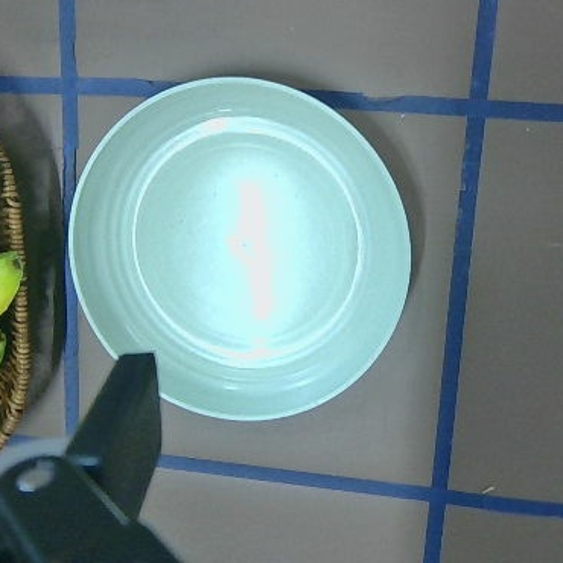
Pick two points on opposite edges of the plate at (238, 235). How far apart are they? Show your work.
True size ≈ 19.5 cm
Opposite edges: (105, 138), (377, 357)
Size in the image = sqrt((377 - 105)^2 + (357 - 138)^2) = 349 px
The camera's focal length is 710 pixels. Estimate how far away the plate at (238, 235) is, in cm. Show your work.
Distance = focal length * true size / size in the image = 710 * 19.5 / 349 = 39.7 cm
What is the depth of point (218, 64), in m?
0.41
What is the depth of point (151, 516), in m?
0.47
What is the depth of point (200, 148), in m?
0.41
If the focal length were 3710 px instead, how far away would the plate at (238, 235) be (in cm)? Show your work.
Distance = focal length * true size / size in the image = 3710 * 19.5 / 349 = 207.3 cm
